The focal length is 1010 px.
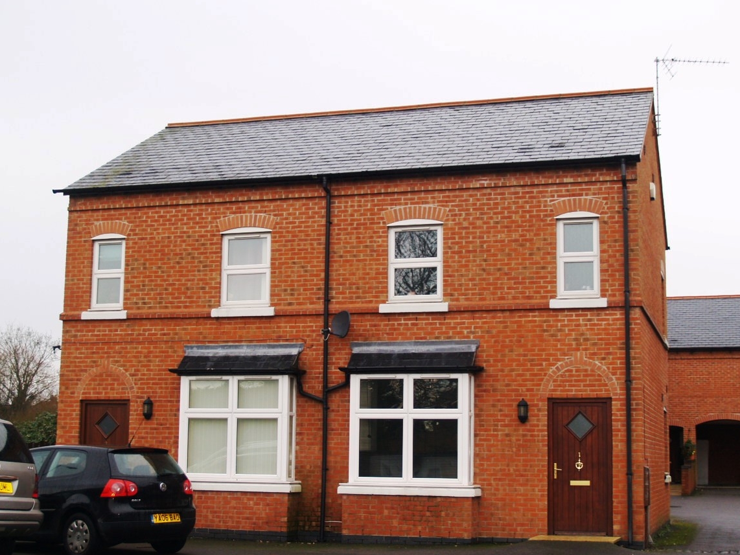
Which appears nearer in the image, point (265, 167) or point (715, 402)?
point (265, 167)

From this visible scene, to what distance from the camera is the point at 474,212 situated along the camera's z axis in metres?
16.9

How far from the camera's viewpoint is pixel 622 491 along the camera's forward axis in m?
15.3

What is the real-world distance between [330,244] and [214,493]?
15.3ft

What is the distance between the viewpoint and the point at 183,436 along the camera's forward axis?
17393 millimetres

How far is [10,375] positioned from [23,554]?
39896mm

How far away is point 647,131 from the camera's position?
708 inches

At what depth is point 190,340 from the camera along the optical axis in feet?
58.8

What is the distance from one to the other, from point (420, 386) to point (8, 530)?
7131 mm

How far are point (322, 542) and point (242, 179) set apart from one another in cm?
643

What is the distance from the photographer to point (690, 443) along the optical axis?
33804mm

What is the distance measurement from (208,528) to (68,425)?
350cm

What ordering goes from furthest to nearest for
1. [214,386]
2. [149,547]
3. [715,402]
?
[715,402]
[214,386]
[149,547]

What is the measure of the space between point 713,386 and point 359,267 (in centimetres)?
2150

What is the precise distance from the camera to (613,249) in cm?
1599

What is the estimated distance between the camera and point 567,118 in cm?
1828

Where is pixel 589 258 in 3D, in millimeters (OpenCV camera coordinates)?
(3516, -300, 16173)

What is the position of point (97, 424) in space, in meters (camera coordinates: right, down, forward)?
(-4.96, 2.68, 18.33)

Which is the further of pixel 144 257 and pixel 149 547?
pixel 144 257

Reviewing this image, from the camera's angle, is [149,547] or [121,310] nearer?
[149,547]

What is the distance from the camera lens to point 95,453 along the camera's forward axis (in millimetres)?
13314

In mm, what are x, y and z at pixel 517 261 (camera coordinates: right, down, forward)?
(2404, -254, 16491)

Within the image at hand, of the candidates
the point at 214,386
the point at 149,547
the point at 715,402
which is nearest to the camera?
the point at 149,547
